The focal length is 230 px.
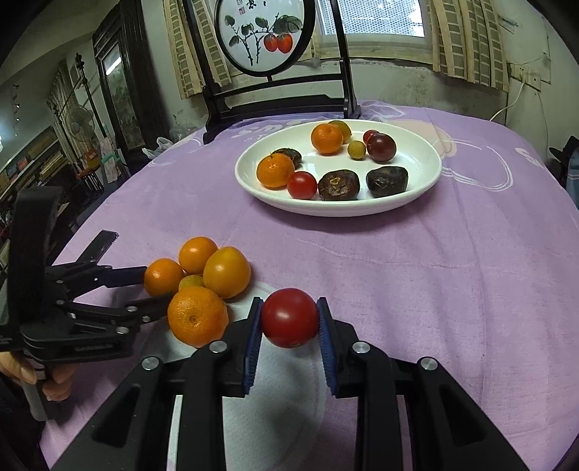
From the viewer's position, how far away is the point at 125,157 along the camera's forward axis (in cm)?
147.6

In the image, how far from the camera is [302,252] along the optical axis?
0.634ft

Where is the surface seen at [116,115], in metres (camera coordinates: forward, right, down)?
(1.207, -1.339, -0.955)

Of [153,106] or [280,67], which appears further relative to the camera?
[153,106]

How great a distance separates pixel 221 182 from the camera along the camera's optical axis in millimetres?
314

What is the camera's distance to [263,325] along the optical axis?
0.340ft

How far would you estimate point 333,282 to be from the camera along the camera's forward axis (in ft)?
0.543

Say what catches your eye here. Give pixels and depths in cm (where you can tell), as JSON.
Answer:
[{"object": "purple cloth", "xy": [437, 275], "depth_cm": 14.8}, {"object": "white oval plate", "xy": [342, 169]}]

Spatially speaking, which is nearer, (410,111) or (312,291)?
(312,291)

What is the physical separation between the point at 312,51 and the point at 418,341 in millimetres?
1119

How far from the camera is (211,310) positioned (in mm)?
134

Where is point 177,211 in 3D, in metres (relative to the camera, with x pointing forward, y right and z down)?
(0.287, -0.154, -0.035)

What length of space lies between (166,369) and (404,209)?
8.91 inches

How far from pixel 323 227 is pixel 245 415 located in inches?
6.56

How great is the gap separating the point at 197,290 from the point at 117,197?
16.08 inches

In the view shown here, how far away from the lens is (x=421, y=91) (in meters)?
0.730

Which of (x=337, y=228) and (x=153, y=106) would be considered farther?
(x=153, y=106)

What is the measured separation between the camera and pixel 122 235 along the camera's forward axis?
0.920 ft
